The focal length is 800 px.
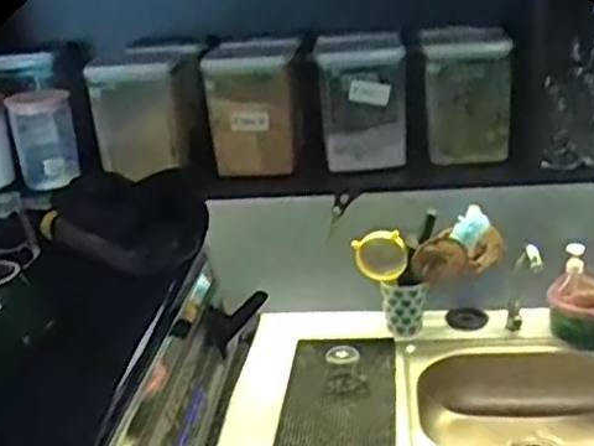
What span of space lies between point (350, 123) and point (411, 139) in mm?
107

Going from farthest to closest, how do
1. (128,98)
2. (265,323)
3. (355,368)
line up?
(265,323) > (355,368) > (128,98)

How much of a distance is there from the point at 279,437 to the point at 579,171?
2.185ft

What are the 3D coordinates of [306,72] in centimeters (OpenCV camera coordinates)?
(1.5, -23.8, 126.6)

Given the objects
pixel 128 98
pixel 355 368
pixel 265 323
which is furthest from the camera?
pixel 265 323

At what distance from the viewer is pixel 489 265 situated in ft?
5.19

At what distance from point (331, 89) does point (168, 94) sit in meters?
0.26

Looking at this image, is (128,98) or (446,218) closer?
(128,98)

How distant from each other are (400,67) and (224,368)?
68.7cm

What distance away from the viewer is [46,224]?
76.0 centimetres

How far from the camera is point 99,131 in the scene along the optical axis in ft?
4.28

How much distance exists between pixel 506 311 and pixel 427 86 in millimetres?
544

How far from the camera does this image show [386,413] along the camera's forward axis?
4.385 ft

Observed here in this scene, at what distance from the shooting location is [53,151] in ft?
4.34

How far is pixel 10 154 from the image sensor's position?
134.3 cm

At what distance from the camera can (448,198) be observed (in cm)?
148.9

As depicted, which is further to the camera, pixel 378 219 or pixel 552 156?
pixel 378 219

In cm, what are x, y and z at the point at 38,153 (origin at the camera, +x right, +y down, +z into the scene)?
(-42.1, -11.4, 132.1)

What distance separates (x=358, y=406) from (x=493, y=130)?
52.6 centimetres

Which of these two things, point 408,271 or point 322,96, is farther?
point 408,271

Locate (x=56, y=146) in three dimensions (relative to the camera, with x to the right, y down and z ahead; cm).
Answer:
(-39.2, -12.4, 132.0)

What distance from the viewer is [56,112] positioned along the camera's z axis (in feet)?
4.28

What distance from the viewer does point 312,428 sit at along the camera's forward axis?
1.35m
